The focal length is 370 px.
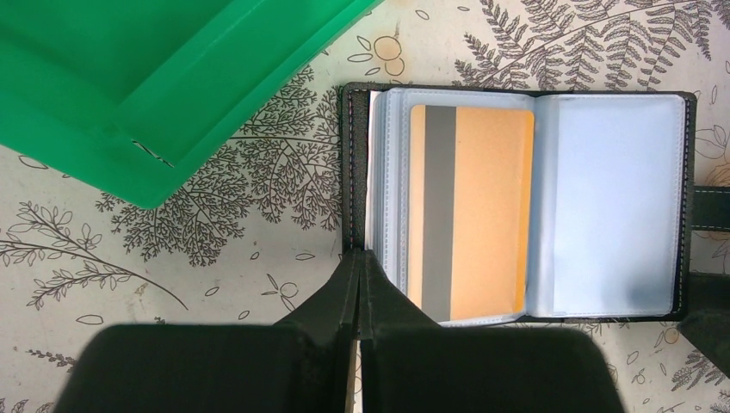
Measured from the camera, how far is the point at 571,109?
0.148 meters

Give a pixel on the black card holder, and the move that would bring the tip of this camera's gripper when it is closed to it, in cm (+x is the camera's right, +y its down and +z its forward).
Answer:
[611, 206], offset (10.6, -2.0, 0.7)

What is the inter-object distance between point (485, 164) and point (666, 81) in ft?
0.371

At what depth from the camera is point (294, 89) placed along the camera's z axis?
142mm

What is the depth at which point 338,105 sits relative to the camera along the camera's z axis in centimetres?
14.6

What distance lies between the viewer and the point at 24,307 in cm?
13.1

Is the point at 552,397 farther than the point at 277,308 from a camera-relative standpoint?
No

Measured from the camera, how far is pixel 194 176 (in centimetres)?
13.8

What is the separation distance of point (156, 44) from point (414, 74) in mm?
96

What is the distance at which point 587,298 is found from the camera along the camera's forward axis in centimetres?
16.0

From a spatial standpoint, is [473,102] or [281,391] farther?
[473,102]

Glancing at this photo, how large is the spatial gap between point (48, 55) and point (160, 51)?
0.034 meters

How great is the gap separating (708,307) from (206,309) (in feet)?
0.717

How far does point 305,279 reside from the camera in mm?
151

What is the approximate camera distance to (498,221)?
14.8 centimetres

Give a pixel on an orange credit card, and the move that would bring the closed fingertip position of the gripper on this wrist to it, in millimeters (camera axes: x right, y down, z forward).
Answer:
(482, 211), offset (48, -18, -4)

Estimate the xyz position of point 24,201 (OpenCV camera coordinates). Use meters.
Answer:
(-0.119, -0.003, 0.128)

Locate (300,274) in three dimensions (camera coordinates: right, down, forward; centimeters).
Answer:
(-2.7, 2.6, 15.0)

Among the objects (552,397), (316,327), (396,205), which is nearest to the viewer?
(552,397)
